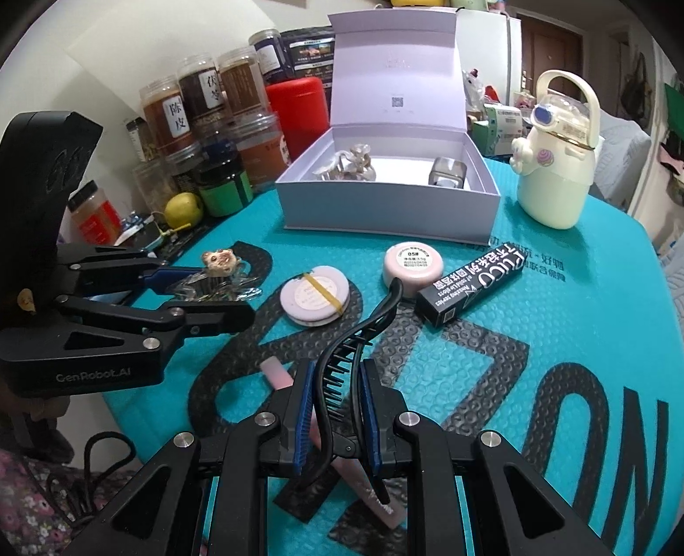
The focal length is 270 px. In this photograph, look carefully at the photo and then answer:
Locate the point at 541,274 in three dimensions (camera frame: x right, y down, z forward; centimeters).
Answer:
(19.2, -0.7, 20.9)

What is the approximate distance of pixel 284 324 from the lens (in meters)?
0.20

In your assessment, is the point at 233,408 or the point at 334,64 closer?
the point at 233,408

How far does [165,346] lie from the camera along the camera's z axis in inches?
3.46

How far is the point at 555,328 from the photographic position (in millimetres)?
168

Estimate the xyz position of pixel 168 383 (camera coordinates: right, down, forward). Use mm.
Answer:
(-137, 81, 169)

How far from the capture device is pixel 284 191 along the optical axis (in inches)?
10.31

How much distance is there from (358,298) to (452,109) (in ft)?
1.16

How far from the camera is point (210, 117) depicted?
1.015 ft

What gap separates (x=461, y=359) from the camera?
166mm

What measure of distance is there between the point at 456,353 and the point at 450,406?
0.127 ft

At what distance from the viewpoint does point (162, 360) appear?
8.4 cm

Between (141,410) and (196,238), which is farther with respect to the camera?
(196,238)

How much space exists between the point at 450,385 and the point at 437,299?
0.199 ft

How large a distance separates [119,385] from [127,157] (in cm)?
44.2

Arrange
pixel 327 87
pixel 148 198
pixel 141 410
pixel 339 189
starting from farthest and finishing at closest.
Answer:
pixel 327 87 → pixel 148 198 → pixel 339 189 → pixel 141 410

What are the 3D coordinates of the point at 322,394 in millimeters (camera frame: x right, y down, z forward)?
(-8, 46, 100)

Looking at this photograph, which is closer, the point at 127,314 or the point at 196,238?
the point at 127,314

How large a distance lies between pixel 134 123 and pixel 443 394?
512 mm

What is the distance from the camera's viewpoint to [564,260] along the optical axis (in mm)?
219

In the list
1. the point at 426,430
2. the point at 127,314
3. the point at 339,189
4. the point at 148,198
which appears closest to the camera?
the point at 426,430

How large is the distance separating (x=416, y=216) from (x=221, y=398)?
0.739 ft

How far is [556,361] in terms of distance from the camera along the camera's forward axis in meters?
0.15
